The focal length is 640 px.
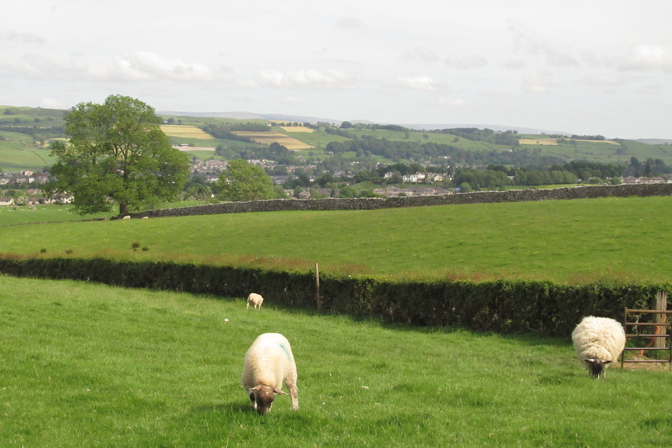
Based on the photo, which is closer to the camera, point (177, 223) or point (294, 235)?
point (294, 235)

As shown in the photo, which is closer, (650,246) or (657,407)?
(657,407)

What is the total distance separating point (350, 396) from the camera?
426 inches

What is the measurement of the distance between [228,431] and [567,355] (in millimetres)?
10759

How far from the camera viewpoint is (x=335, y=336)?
17875mm

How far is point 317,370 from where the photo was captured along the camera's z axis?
42.9 feet

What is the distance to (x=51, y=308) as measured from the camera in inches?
732

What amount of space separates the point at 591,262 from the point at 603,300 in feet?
19.2

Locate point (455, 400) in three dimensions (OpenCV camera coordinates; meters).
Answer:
(1.99, 2.93, 10.66)

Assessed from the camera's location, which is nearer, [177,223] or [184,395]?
[184,395]

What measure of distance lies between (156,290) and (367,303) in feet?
37.4

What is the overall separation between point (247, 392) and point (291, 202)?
4406 cm

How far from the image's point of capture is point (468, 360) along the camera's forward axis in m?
15.4

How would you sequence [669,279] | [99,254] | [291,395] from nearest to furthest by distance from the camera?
1. [291,395]
2. [669,279]
3. [99,254]

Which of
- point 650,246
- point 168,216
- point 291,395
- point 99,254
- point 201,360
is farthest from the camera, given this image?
point 168,216

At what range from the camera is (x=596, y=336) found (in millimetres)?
13805

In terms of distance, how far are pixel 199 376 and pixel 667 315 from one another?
1118 cm

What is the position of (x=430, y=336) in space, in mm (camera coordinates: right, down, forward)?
(2775, 3304, 18797)

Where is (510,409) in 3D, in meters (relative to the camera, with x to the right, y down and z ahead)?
(2.77, 2.94, 10.17)

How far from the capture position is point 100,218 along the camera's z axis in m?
62.9

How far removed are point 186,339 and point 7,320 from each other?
4.38 meters

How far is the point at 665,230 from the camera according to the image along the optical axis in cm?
2567

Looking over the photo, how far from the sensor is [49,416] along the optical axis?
9227mm
